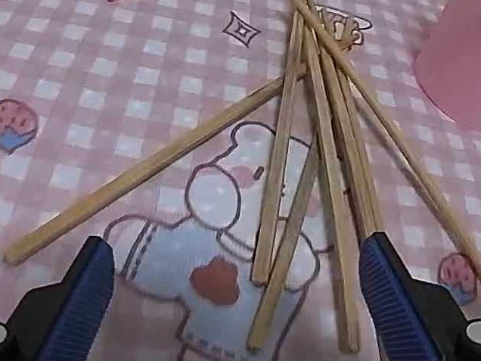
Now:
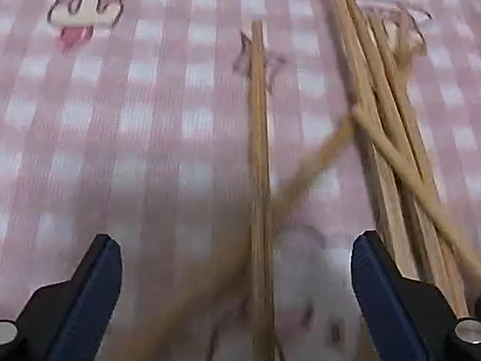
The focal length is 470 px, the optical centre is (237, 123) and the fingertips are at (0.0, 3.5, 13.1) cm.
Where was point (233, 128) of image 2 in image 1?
[220, 61]
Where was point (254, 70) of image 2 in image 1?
[237, 33]
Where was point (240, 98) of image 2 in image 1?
[226, 46]
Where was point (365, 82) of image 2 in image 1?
[314, 54]
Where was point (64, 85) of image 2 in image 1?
[108, 22]
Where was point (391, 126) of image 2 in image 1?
[330, 82]
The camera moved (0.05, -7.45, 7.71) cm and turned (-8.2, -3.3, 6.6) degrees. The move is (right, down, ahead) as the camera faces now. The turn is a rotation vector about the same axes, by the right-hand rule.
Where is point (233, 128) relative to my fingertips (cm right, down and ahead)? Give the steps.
Match in image 1: (220, 61)
Lens distortion: small
With the camera's turn undone = (220, 61) rotated by (8.2, 3.3, -6.6) degrees = (236, -8)
Disparity in y = -8 - 128 = -136 px
Pixels from centre = -8 - 123 = -131 px
Depth = (focal length * move down - pixels from centre * move ahead) / disparity = (470 * (-7.45) - (-131) * 7.71) / (-136) = (-3501.5 - (-1010.01)) / (-136) = -2491.49 / (-136) = 18.3 cm
Right of the camera = (x - centre x) * depth / focal length = (233 - 237) * 18.3 / 470 = -0.2 cm
Down from the camera = (y - centre y) * depth / focal length = (128 - 123) * 18.3 / 470 = 0.2 cm
From the fingertips = (right, down, depth) - fingertips = (-0.2, 0.2, 18.3) - (0.0, 3.5, 13.1) = (-0.2, -3.3, 5.2) cm
Between the fingers? no
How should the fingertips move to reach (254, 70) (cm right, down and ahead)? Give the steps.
Match in image 1: (237, 33)
Lens distortion: small
With the camera's turn undone = (237, 33) rotated by (8.2, 3.3, -6.6) degrees = (250, -40)
Disparity in y = -40 - 70 = -110 px
Pixels from centre = -40 - 123 = -163 px
Depth = (focal length * move down - pixels from centre * move ahead) / disparity = (470 * (-7.45) - (-163) * 7.71) / (-110) = (-3501.5 - (-1256.73)) / (-110) = -2244.77 / (-110) = 20.4 cm
Right of the camera = (x - centre x) * depth / focal length = (254 - 237) * 20.4 / 470 = 0.7 cm
Down from the camera = (y - centre y) * depth / focal length = (70 - 123) * 20.4 / 470 = -2.3 cm
From the fingertips = (right, down, depth) - fingertips = (0.7, -2.3, 20.4) - (0.0, 3.5, 13.1) = (0.7, -5.8, 7.3) cm
Between the fingers? no
